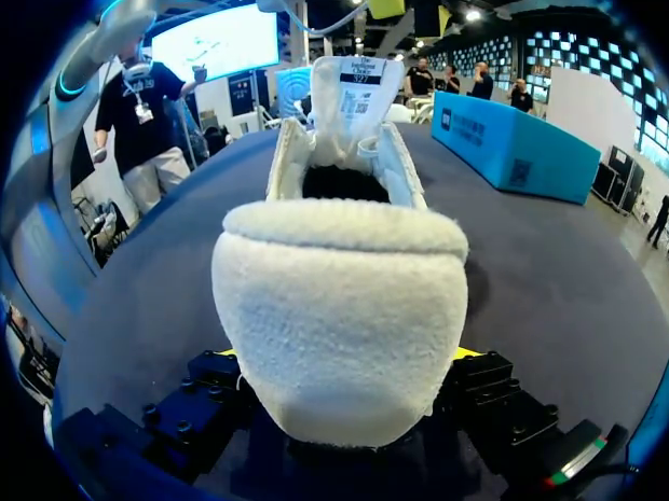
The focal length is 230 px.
The depth of pixel (223, 125) is 336.7 centimetres.
The depth of pixel (427, 329) is 4.7 centimetres.
The depth of pixel (191, 198) is 34.3 centimetres.
The depth of pixel (365, 359) is 4.9 centimetres.
